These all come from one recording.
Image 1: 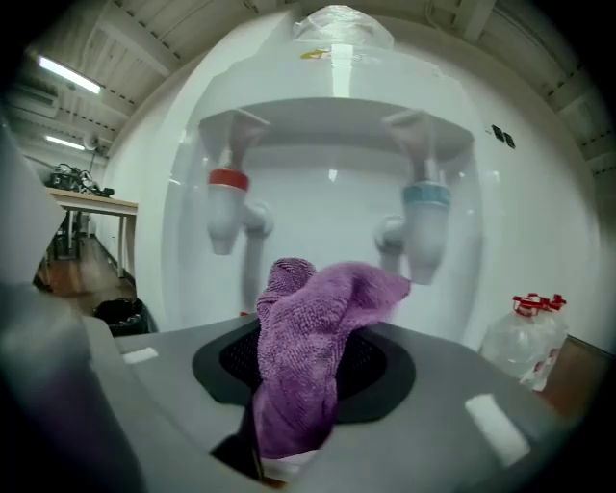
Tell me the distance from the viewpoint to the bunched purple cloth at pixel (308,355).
Close to 63 millimeters.
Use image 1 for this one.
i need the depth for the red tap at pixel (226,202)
Depth: 62 millimeters.
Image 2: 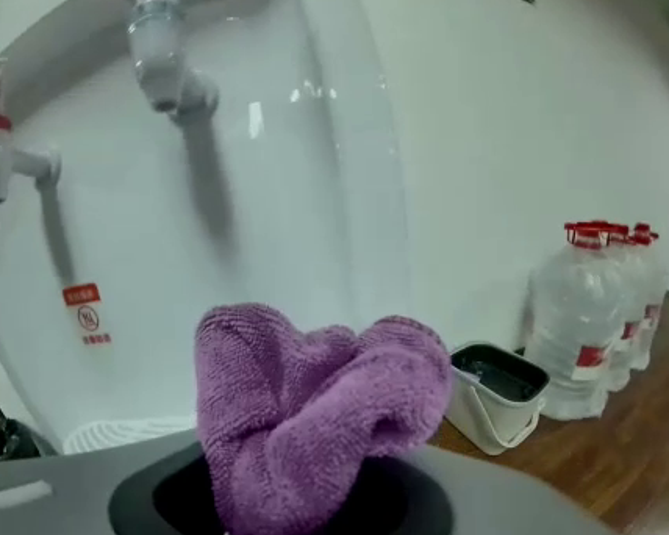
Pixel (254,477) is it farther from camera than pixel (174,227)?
No.
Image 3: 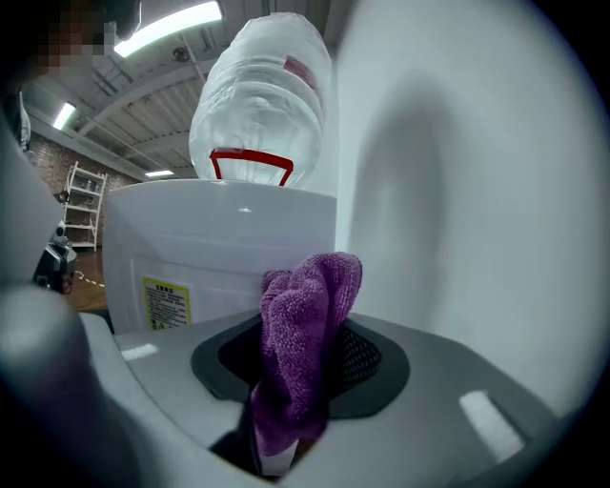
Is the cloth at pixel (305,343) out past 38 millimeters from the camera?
Yes.
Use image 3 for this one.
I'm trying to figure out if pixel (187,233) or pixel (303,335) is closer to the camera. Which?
The closer one is pixel (303,335).
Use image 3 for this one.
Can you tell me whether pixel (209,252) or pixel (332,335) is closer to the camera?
That would be pixel (332,335).
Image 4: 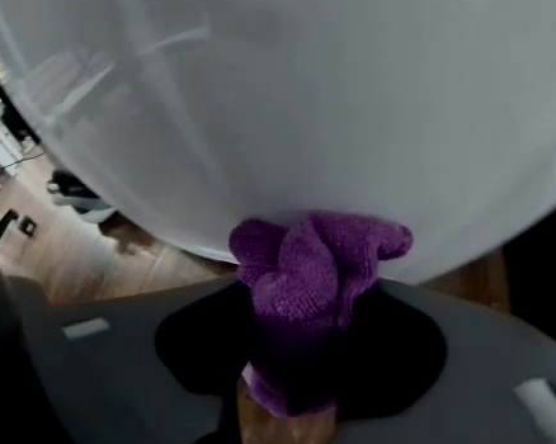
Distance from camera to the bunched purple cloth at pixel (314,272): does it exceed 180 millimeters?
No.
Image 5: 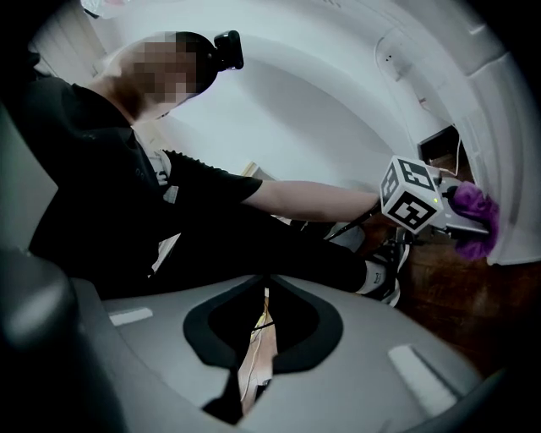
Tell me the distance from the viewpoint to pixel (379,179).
Maybe 335 millimeters.
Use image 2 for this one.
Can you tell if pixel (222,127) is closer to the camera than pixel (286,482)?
No.
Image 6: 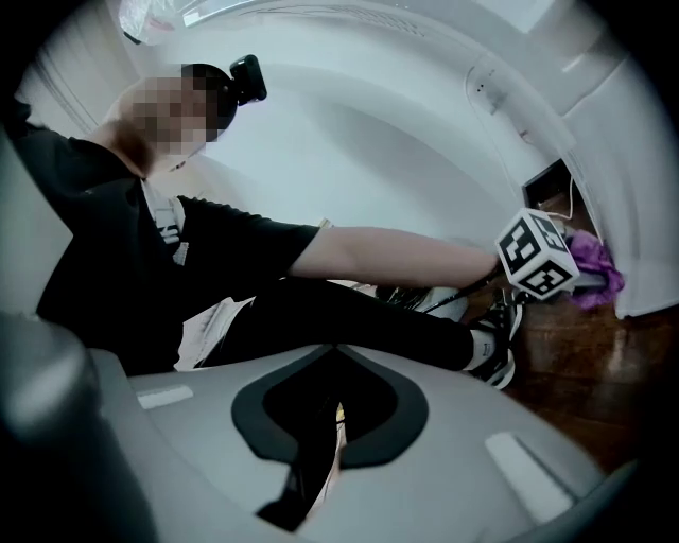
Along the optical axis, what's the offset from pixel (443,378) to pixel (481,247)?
Roughly 338 millimeters.
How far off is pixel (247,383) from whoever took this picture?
56 millimeters or so.
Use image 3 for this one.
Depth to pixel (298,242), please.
It's roughly 126 millimeters from the lens.
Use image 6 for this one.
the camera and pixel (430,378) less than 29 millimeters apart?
No.
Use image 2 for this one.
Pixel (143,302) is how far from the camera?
Looks like 105 millimeters.
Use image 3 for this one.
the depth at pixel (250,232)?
Somewhere near 121 millimeters.
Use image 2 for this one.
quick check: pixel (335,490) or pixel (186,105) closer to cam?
Pixel (335,490), by the look of it.
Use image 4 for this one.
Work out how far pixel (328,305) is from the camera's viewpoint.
About 74 millimeters from the camera.
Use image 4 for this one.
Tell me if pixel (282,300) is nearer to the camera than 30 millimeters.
No.
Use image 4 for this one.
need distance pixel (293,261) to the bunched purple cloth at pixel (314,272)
Close to 9 millimeters.
